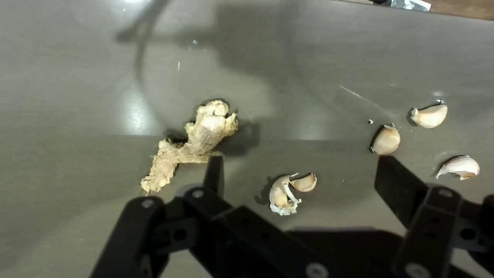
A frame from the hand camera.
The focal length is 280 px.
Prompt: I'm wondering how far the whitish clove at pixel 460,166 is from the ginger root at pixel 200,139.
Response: 0.265 m

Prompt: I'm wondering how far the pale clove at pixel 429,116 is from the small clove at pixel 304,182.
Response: 0.133 m

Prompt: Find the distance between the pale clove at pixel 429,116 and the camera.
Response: 0.267 m

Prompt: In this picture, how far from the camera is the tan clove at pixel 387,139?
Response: 0.265 m

